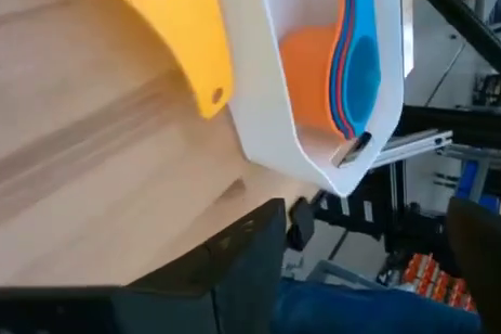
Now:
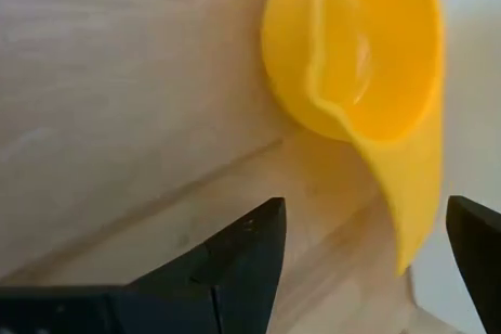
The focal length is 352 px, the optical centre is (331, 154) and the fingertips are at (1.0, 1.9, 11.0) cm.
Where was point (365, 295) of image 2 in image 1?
[190, 142]
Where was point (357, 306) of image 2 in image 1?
[183, 150]
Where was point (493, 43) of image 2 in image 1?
out of view
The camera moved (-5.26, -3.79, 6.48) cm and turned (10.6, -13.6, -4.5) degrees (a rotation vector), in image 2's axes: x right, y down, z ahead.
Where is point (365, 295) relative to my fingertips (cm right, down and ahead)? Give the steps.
In image 1: (190, 142)
Lens distortion: small
Without the rotation = (190, 142) rotated by (-10.6, 13.6, 4.5) degrees = (278, 199)
Shift in y = 199 - 295 = -96 px
Pixels from centre = 199 - 154 = 45 px
Depth = (focal length * move down - pixels from centre * move ahead) / shift = (352 * (-3.79) - 45 * 6.48) / (-96) = (-1334.08 - 291.6) / (-96) = -1625.68 / (-96) = 16.9 cm
Right of the camera = (x - centre x) * depth / focal length = (365 - 331) * 16.9 / 352 = 1.6 cm
Down from the camera = (y - centre y) * depth / focal length = (295 - 154) * 16.9 / 352 = 6.8 cm
From the fingertips = (right, down, depth) - fingertips = (1.6, 6.8, 16.9) - (1.0, 1.9, 11.0) = (0.6, 4.9, 5.9) cm
Between the fingers? no
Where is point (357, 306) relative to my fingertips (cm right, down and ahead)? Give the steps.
In image 1: (183, 150)
Lens distortion: small
Without the rotation = (183, 150) rotated by (-10.6, 13.6, 4.5) degrees = (271, 206)
Shift in y = 206 - 306 = -100 px
Pixels from centre = 206 - 154 = 52 px
Depth = (focal length * move down - pixels from centre * move ahead) / shift = (352 * (-3.79) - 52 * 6.48) / (-100) = (-1334.08 - 336.96) / (-100) = -1671.04 / (-100) = 16.7 cm
Right of the camera = (x - centre x) * depth / focal length = (357 - 331) * 16.7 / 352 = 1.2 cm
Down from the camera = (y - centre y) * depth / focal length = (306 - 154) * 16.7 / 352 = 7.2 cm
From the fingertips = (right, down, depth) - fingertips = (1.2, 7.2, 16.7) - (1.0, 1.9, 11.0) = (0.2, 5.3, 5.7) cm
Between the fingers? no
